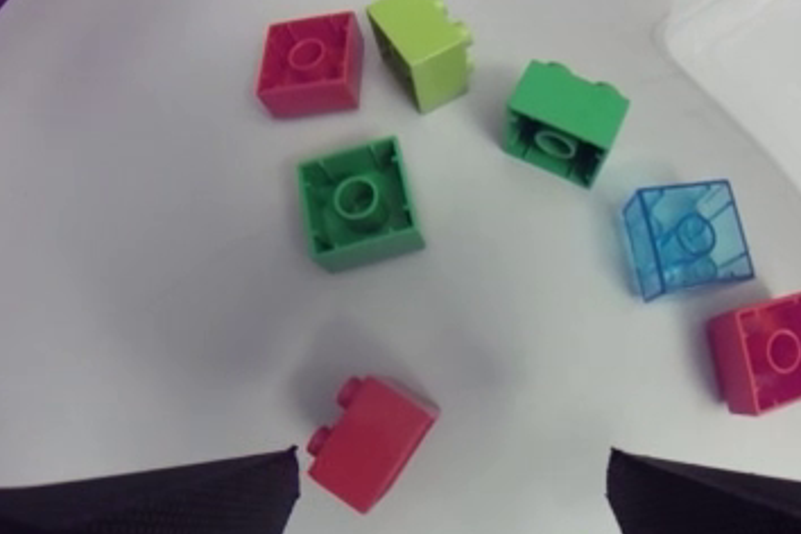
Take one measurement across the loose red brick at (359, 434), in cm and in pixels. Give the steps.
Physical size ~ 2.2 cm
Edges: (334, 418), (406, 465)
Size in the image = sqrt((406 - 334)**2 + (465 - 418)**2) = 86 px
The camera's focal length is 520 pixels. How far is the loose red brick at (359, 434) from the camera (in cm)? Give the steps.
Depth = focal length * physical size / size in the image = 520 * 2.2 / 86 = 13.3 cm
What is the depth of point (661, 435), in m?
0.15
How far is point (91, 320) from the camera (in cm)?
16.6
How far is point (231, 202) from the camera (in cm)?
16.7
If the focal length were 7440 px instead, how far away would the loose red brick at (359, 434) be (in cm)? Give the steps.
Depth = focal length * physical size / size in the image = 7440 * 2.2 / 86 = 190.3 cm
